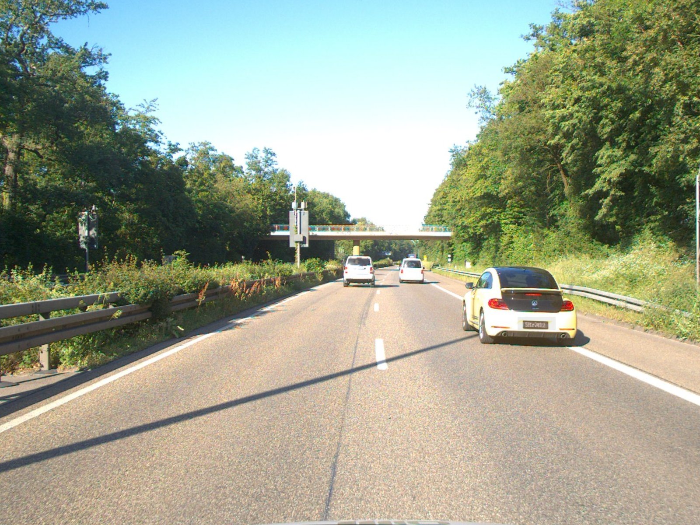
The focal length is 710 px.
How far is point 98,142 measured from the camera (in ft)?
158

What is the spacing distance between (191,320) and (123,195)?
142ft

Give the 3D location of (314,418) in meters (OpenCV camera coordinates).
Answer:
(-0.35, 1.45, 6.93)

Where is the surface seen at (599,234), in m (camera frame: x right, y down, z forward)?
(14.57, -1.55, 41.11)

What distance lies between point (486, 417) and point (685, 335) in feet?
33.1

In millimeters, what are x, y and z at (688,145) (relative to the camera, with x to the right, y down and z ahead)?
(9241, -3047, 19180)

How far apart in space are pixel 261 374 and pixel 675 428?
5027mm

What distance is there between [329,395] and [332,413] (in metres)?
1.01

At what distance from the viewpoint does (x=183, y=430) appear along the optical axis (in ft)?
20.9

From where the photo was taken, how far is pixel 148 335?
12.8m

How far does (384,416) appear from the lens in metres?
7.07

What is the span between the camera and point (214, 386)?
854 centimetres

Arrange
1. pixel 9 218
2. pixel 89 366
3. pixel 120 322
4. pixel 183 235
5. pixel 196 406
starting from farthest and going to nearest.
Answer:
pixel 183 235 → pixel 9 218 → pixel 120 322 → pixel 89 366 → pixel 196 406

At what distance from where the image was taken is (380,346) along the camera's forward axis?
12750 mm

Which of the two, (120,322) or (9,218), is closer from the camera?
(120,322)

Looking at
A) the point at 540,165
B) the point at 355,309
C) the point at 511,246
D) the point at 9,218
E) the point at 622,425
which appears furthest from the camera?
the point at 511,246

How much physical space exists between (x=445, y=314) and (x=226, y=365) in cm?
1122

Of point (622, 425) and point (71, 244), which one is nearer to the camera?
point (622, 425)

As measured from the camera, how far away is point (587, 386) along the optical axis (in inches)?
354

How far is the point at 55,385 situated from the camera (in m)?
8.48

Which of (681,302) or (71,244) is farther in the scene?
(71,244)

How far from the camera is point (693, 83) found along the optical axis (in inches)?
770

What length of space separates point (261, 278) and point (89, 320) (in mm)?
16038
